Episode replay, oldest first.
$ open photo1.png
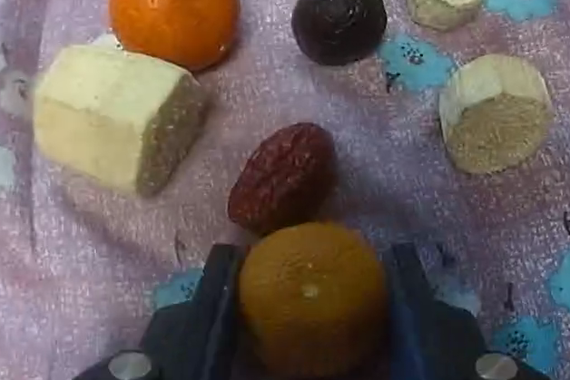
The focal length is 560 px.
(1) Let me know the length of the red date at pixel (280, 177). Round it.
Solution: 1 in
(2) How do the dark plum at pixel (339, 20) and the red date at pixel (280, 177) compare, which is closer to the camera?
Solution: the red date
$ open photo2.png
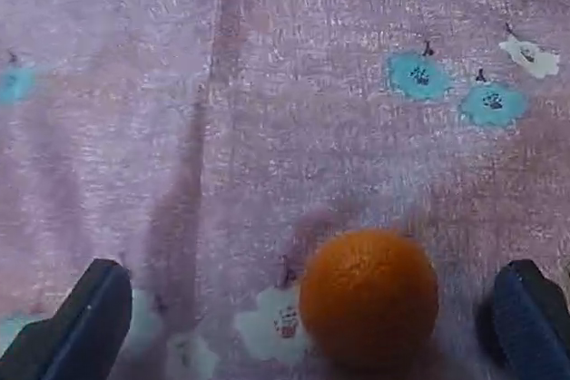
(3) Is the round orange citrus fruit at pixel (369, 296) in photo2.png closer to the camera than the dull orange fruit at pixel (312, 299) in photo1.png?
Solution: no
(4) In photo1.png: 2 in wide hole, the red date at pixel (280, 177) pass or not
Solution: yes
